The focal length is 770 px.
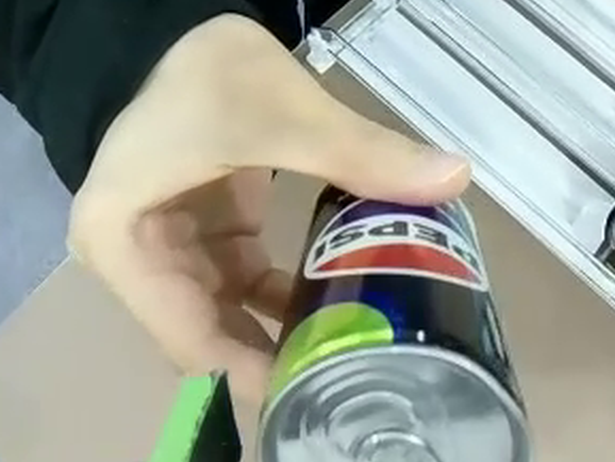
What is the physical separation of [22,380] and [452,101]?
1.374 ft

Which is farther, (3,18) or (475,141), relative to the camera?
(475,141)

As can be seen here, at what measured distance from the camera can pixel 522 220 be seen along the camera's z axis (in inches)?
22.24

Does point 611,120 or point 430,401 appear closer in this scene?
point 430,401

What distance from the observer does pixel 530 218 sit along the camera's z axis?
1.847 ft

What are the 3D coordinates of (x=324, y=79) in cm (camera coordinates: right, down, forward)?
(1.3, -12.4, 62.2)

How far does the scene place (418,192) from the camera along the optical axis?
0.200 meters

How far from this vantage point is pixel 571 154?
57.5 centimetres

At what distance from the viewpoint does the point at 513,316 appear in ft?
1.818

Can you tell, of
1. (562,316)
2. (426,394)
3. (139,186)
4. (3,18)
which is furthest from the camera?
(562,316)

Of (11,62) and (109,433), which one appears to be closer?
(11,62)

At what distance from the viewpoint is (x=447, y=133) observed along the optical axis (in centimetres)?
59.3

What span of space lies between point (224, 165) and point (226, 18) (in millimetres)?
55

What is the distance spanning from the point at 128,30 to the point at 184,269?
81mm

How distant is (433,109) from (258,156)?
1.351ft

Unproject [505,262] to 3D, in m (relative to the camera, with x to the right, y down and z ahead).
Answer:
(0.148, 0.025, 0.565)

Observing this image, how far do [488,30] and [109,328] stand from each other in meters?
0.394

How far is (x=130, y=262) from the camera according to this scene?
0.230 metres

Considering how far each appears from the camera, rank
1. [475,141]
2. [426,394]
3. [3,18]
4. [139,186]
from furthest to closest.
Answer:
[475,141]
[3,18]
[139,186]
[426,394]

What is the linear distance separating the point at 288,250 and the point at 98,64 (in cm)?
35.2

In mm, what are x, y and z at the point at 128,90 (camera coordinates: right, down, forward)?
(-59, -44, 242)

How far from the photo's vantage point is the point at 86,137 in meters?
0.254

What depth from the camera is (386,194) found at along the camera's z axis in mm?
201
